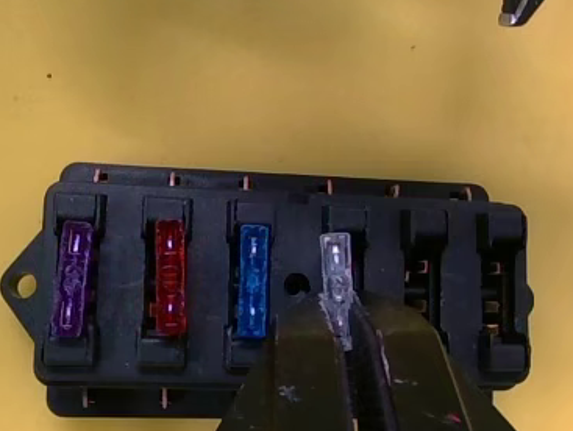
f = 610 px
Seen from the camera, the blue fuse at (250, 280) lies at a depth of eleven centimetres.
Taking the grey fuse at (333, 277) as the reference, the spot at pixel (281, 61) is farther away by four centimetres.
Of the purple fuse at (75, 277) and the spot at pixel (562, 52), the one with the larger depth is the spot at pixel (562, 52).
As the crow flies, the purple fuse at (75, 277) to the blue fuse at (250, 280) is three centimetres.
The red fuse at (169, 277) is at a depth of ten centimetres.
